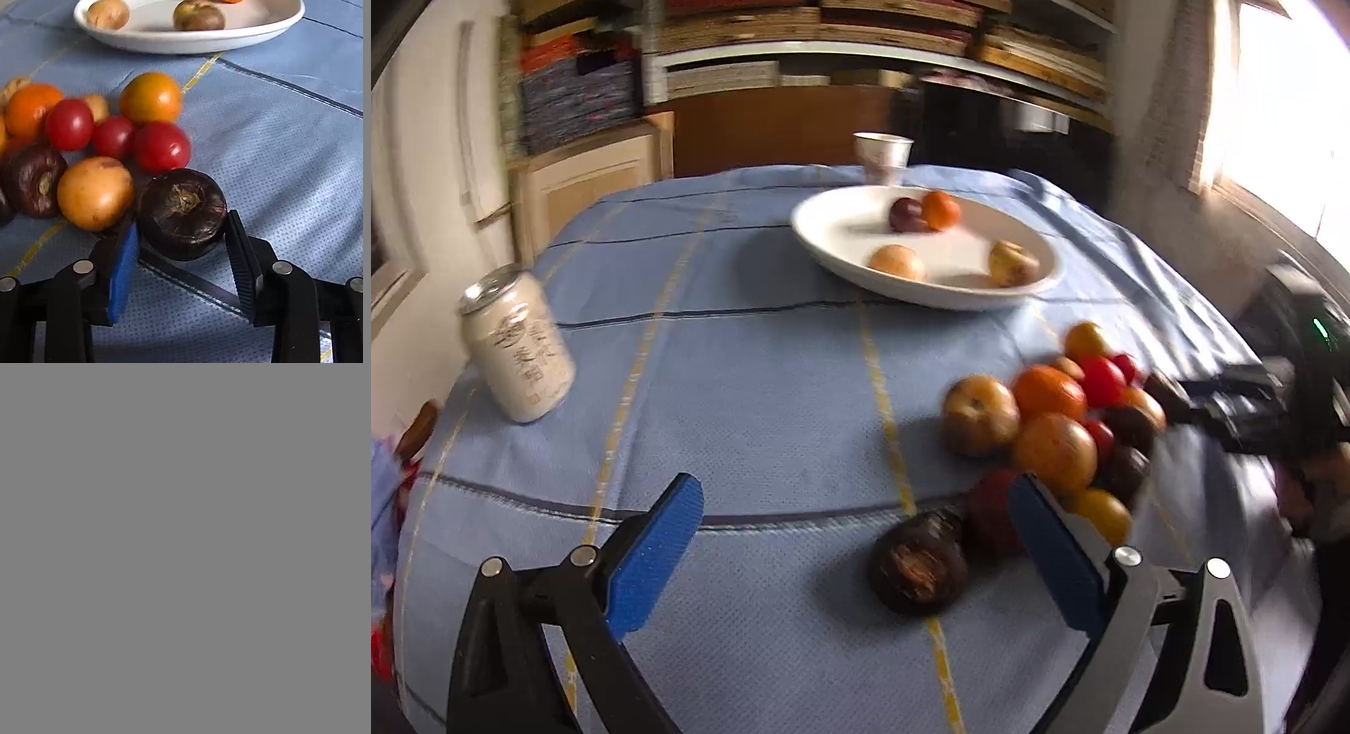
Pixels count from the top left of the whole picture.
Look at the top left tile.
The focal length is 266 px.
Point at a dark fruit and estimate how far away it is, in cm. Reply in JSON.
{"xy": [182, 219], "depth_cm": 10.7}
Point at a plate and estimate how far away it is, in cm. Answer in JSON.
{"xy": [286, 24], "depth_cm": 19.6}
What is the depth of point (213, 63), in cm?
21.7
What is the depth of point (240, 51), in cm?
22.8
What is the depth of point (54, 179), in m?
0.13
